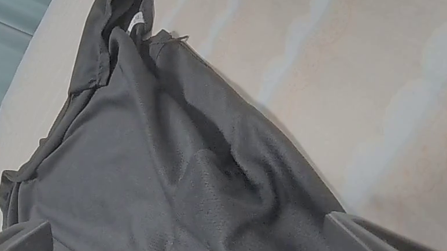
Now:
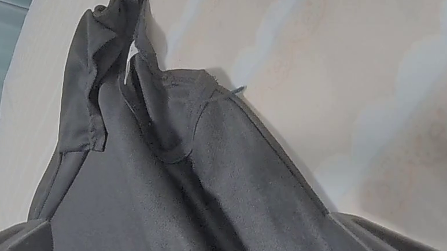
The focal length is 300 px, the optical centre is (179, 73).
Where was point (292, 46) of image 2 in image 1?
[251, 3]
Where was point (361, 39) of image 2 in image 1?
out of view
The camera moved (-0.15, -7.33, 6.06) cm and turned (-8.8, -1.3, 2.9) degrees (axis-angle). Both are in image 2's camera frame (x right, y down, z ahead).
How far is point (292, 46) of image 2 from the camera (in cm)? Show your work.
In image 1: (251, 3)
Lens distortion: small
Corrected for the turn = (251, 3) rotated by (8.8, 1.3, -2.9) degrees = (257, -52)
Disparity in y = -52 - 46 = -98 px
Pixels from centre = -52 - 73 = -125 px
Depth = (focal length × move down - pixels from centre × move ahead) / disparity = (300 × (-7.33) - (-125) × 6.06) / (-98) = (-2199 - (-757.5)) / (-98) = -1441.5 / (-98) = 14.7 cm
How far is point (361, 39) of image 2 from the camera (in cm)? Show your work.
In image 1: out of view, so can't triangulate
Estimated depth ≈ 11.4 cm
